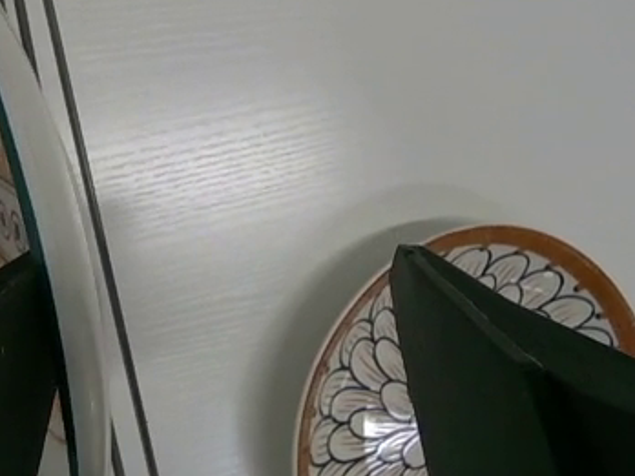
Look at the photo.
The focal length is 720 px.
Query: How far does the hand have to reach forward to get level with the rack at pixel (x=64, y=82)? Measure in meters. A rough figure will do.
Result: around 0.15 m
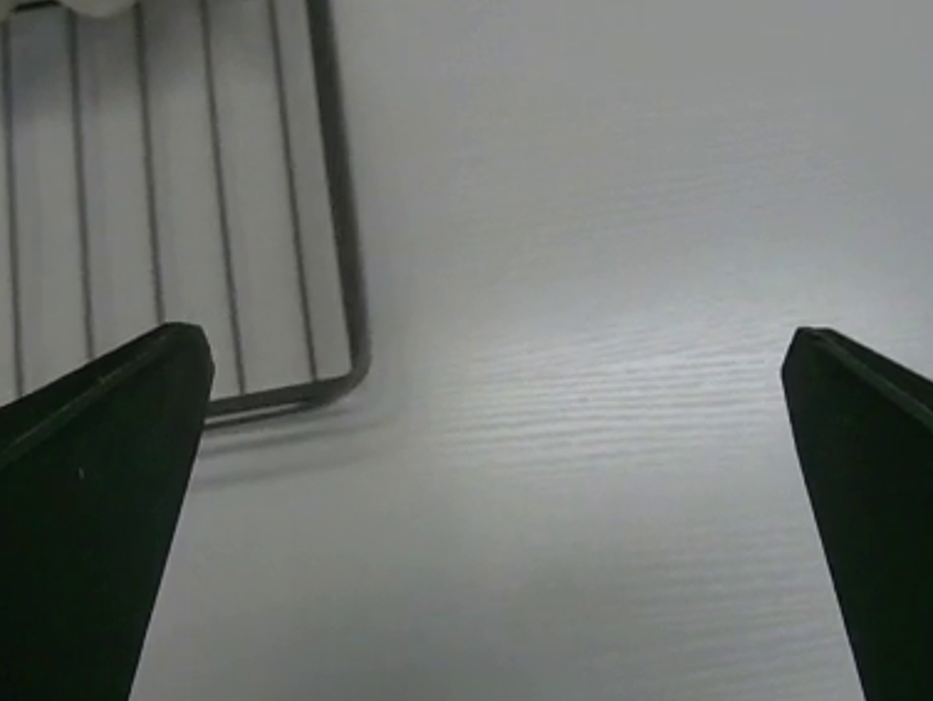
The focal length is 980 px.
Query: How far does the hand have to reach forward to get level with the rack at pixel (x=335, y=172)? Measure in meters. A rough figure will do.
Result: around 0.21 m
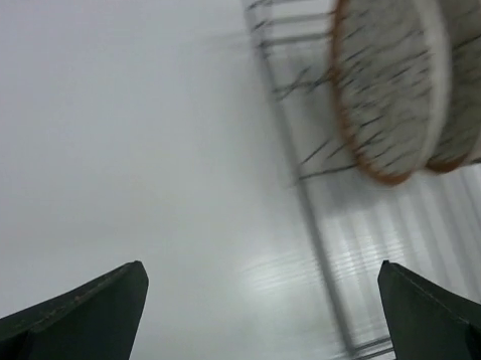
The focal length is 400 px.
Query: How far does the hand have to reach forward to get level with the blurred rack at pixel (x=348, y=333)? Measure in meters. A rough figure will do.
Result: around 0.10 m
